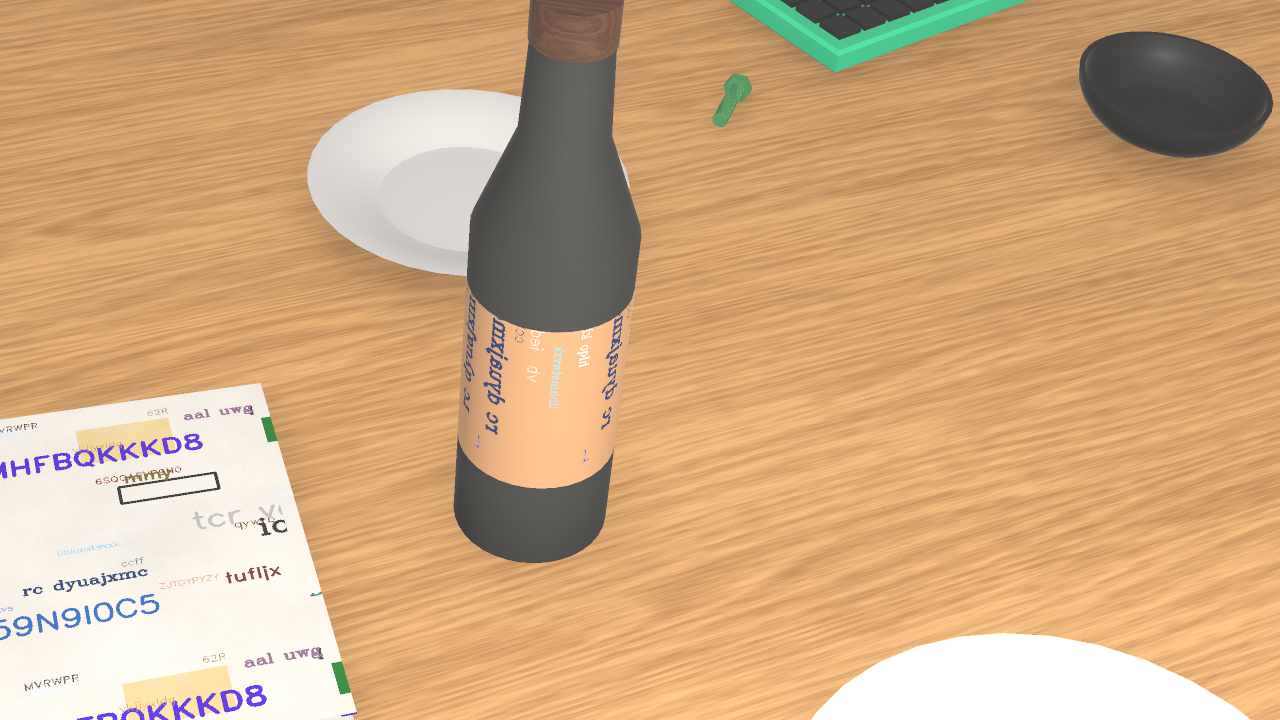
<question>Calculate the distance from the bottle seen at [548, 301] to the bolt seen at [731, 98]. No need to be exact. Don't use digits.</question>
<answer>Fourteen inches.</answer>
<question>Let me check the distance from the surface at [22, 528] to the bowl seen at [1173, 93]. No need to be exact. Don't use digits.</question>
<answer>Twenty-five inches.</answer>
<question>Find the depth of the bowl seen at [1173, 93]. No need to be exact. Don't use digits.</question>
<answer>Forty-one inches.</answer>
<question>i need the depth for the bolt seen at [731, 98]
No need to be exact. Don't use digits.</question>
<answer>Thirty-nine inches.</answer>
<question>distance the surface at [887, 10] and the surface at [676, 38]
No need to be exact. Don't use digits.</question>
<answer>Five inches.</answer>
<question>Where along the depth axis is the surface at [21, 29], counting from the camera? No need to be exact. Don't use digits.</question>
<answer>Thirty-nine inches.</answer>
